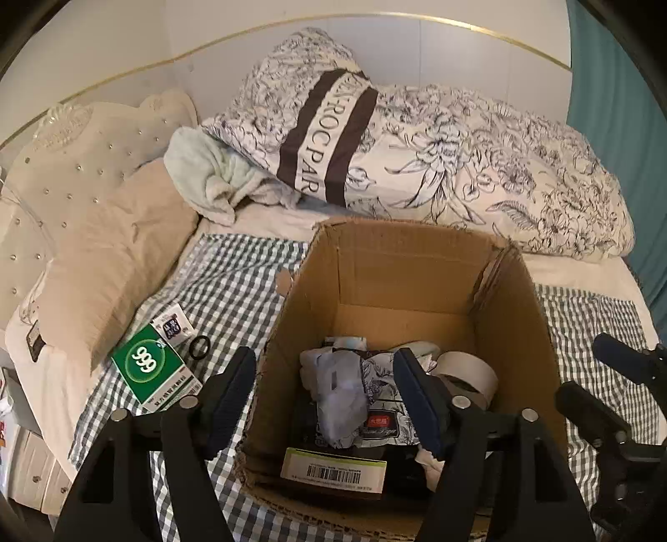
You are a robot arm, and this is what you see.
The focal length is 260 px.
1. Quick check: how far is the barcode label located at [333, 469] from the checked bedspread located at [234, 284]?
Approximately 340 mm
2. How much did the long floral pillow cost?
Can't tell from the photo.
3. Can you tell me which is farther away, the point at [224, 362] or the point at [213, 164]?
The point at [213, 164]
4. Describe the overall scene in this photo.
An open container holding assorted items sits on a bed in what looks like a bedroom, with pillows and a tufted headboard behind it. Black gripper parts reach in from the bottom and right edges, and a teal curtain hangs at the right.
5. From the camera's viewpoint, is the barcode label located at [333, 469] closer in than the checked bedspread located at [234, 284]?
Yes
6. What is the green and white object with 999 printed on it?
It is a small printed package that looks like a medicine box.
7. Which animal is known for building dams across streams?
The beaver is known for building dams across streams.
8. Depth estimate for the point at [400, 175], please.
Approximately 393 mm
